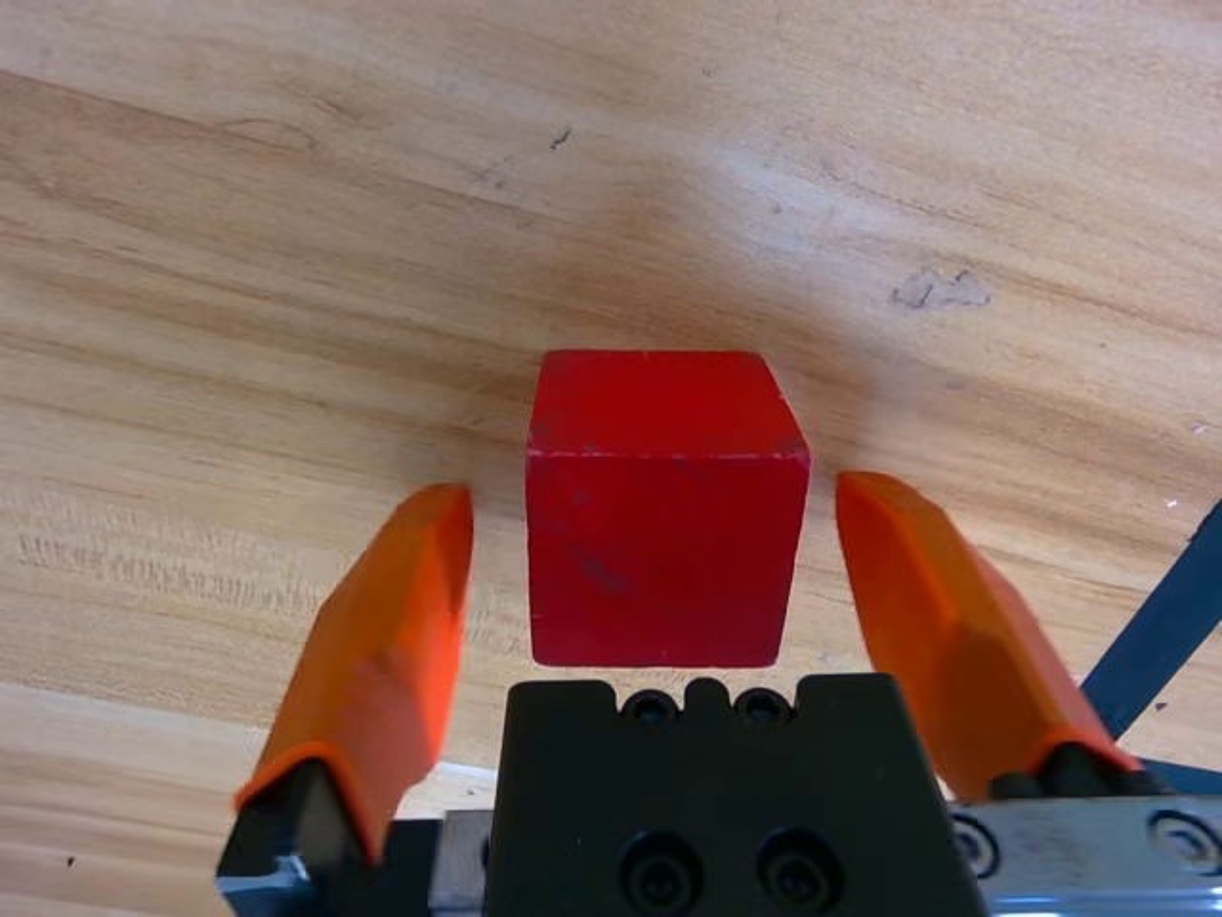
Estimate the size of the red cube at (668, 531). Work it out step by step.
Real span ≈ 5.5 cm
Edges: (668, 350), (668, 667)
Span in pixels = 667 − 350 = 317 px
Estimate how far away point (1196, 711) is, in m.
0.184
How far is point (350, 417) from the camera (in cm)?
14.5
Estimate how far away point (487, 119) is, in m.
0.119
